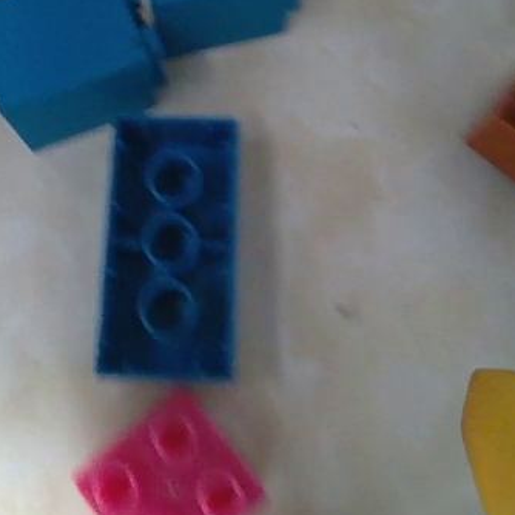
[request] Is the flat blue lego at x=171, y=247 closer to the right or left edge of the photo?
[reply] Left
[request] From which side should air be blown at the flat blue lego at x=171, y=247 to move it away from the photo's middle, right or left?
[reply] Right
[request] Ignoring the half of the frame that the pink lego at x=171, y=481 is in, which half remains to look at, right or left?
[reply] Right
